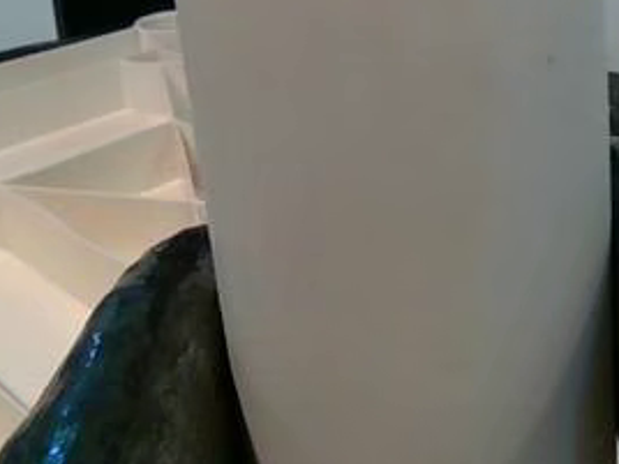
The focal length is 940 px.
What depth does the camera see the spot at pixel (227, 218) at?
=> 7.2 centimetres
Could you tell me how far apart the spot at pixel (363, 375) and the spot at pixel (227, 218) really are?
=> 1.6 centimetres
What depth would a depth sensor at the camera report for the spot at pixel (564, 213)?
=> 7.0 centimetres
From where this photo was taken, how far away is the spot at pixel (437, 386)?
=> 7.0 centimetres
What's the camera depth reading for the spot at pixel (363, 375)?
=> 7.0 centimetres
